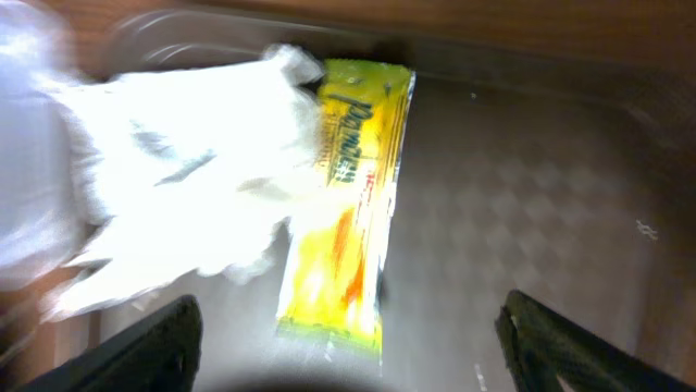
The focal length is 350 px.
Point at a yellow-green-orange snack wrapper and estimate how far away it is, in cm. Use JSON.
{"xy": [339, 229], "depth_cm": 16.8}
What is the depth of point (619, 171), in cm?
18.2
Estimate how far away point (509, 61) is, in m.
0.181
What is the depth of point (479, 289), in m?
0.192
